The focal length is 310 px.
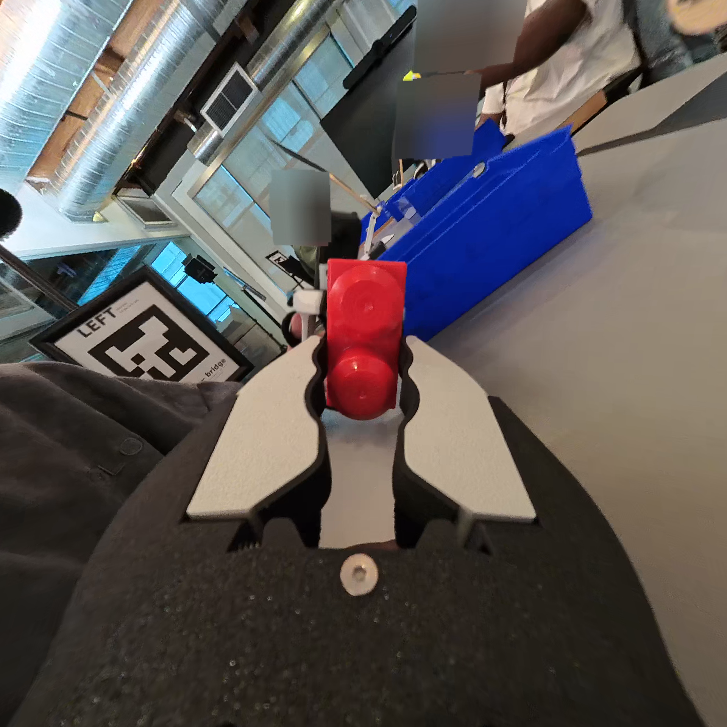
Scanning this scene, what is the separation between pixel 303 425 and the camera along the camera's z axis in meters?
0.08

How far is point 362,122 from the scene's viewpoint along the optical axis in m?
3.31

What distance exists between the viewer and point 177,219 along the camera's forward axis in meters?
4.44

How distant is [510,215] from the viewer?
337 mm

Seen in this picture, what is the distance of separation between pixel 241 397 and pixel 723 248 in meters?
0.32

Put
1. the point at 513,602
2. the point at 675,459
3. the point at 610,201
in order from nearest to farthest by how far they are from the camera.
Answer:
the point at 513,602 → the point at 675,459 → the point at 610,201

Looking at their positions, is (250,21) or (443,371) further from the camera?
(250,21)

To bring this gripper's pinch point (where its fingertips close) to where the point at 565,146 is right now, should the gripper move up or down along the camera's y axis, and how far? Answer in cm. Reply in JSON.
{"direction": "up", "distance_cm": 21.3}

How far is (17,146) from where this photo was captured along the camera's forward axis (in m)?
2.21

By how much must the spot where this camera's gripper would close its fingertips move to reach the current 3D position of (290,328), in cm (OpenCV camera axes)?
(-7.1, -2.4, 15.6)

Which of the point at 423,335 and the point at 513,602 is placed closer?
the point at 513,602

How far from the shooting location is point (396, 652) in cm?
4.1

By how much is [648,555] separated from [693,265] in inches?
8.22

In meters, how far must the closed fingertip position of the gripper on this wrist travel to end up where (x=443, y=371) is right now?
0.05

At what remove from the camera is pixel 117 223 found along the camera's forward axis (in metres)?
3.48

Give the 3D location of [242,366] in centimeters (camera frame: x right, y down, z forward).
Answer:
(-28.9, 0.8, 72.8)

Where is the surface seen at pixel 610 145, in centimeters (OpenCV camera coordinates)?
(38.3, -33.9, 47.4)

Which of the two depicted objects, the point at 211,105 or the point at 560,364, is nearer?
the point at 560,364

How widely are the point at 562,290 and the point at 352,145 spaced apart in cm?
392.9

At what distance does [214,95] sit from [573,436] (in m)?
4.86

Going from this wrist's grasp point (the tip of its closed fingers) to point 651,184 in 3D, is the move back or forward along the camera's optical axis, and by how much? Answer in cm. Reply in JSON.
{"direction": "forward", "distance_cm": 17.9}

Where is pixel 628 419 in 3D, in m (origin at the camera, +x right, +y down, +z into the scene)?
(0.151, 0.032, 0.173)

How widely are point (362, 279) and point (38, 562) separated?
0.35 meters

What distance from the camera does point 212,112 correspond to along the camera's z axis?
3561mm

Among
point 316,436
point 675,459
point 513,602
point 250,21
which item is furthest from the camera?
point 250,21

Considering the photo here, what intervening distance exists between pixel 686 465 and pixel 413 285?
28.1 cm

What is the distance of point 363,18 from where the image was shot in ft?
11.89
